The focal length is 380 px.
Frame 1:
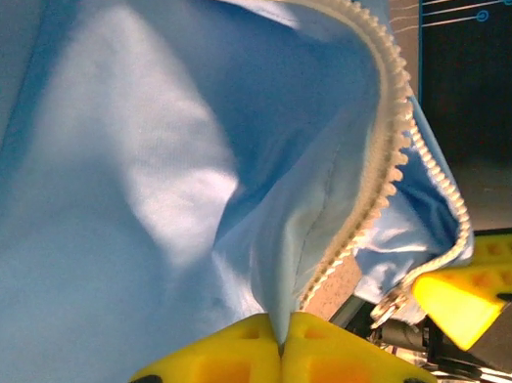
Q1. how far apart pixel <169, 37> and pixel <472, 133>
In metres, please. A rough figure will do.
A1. ~0.65 m

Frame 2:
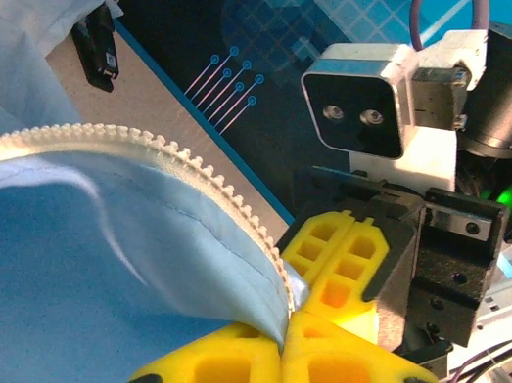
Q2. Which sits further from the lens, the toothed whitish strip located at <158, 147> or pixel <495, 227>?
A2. Pixel <495, 227>

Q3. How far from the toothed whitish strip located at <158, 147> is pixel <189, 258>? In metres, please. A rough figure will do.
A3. ~0.03 m

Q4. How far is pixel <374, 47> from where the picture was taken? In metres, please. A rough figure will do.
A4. ~0.14 m

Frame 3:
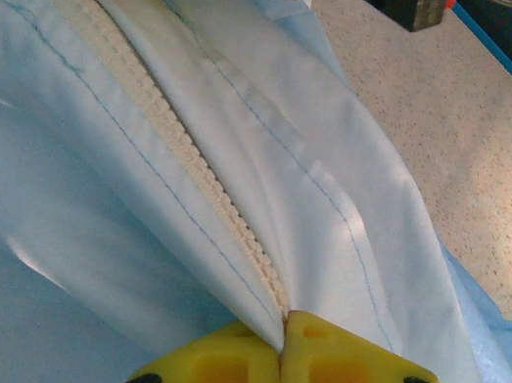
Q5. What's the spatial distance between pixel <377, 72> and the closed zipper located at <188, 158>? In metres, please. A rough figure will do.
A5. ~0.31 m

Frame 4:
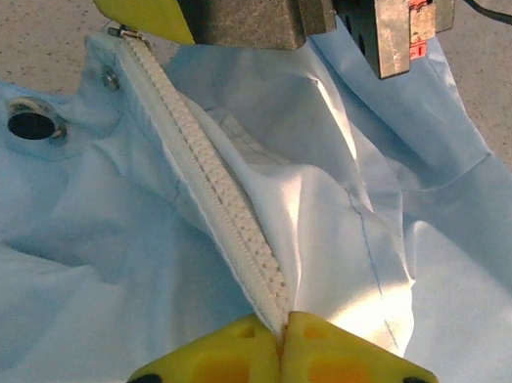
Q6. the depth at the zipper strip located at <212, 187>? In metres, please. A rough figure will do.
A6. ~0.09 m

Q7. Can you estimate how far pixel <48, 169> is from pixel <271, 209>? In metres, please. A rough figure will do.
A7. ~0.16 m

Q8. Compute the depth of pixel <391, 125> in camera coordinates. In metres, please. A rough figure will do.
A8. ~0.26 m

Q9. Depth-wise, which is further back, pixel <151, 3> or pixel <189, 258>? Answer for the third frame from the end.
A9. Pixel <151, 3>

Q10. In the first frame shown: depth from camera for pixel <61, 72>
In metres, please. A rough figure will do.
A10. ~0.15 m

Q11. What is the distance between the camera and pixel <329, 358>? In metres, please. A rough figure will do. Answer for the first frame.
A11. ~0.07 m

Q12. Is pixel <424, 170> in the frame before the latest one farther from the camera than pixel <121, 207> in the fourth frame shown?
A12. Yes

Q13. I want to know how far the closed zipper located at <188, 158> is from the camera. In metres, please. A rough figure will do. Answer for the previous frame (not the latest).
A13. ~0.08 m

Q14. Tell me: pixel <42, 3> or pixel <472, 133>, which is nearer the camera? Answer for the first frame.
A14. Pixel <42, 3>

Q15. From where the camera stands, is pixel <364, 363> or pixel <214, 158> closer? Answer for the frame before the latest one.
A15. Pixel <364, 363>

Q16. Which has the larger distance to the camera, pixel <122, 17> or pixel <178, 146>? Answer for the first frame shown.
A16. Pixel <178, 146>

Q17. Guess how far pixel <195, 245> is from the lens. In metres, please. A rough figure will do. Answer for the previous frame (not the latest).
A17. ~0.08 m

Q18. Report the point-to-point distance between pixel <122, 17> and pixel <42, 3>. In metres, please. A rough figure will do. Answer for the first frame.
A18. ~0.03 m

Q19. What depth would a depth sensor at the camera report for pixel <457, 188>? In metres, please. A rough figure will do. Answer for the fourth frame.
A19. ~0.23 m

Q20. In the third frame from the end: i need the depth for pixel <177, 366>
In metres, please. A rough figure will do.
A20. ~0.07 m

